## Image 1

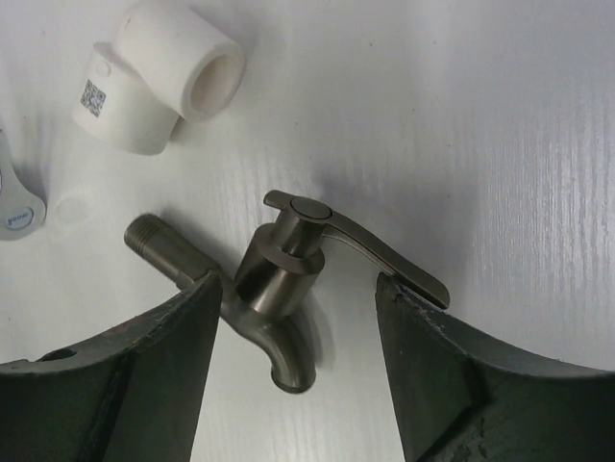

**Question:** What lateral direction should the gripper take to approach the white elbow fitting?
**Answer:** left

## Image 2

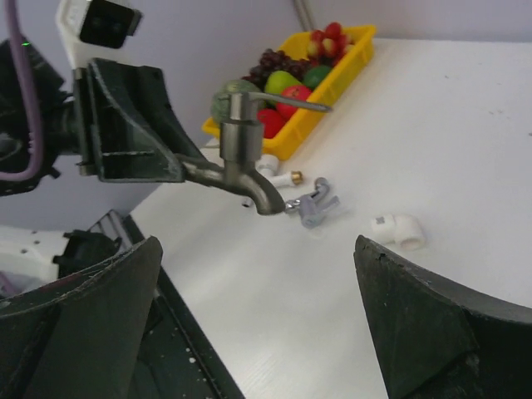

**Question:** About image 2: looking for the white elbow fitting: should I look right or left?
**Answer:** right

